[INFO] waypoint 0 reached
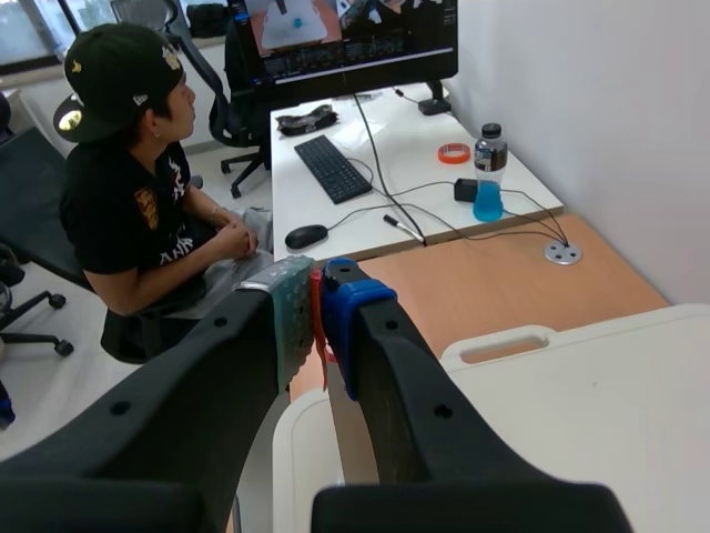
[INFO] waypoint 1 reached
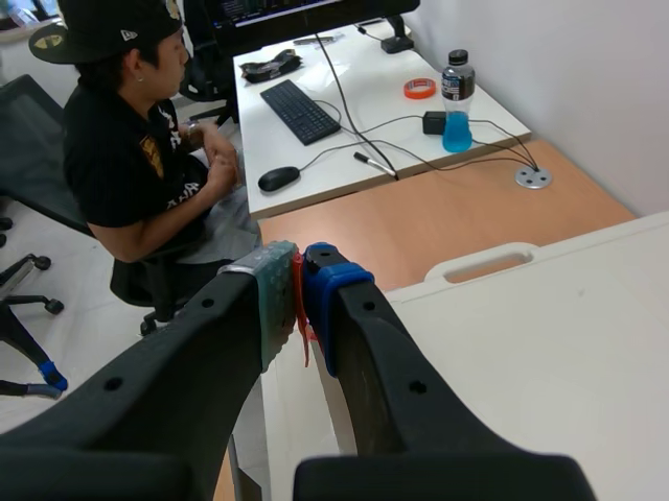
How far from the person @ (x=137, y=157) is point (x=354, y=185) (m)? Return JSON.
{"answer_m": 0.491}

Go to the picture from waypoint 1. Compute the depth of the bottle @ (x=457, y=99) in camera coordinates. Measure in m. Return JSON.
{"answer_m": 0.871}

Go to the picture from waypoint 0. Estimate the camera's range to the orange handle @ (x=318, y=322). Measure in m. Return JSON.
{"answer_m": 0.126}

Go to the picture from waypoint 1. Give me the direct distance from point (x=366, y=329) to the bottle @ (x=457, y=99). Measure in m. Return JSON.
{"answer_m": 0.893}

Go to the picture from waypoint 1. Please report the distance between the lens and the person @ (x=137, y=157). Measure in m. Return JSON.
{"answer_m": 0.905}

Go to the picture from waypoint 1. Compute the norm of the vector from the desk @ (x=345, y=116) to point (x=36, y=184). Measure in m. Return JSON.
{"answer_m": 0.831}

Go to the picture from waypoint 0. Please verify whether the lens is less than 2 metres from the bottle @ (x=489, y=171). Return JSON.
{"answer": true}

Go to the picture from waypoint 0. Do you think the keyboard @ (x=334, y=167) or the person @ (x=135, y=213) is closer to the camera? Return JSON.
{"answer": "person"}

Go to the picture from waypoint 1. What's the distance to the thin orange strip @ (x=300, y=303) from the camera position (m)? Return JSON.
{"answer_m": 0.127}

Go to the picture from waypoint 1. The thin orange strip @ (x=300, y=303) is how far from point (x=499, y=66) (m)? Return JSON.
{"answer_m": 1.124}

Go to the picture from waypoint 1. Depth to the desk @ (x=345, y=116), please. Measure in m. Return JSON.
{"answer_m": 1.164}

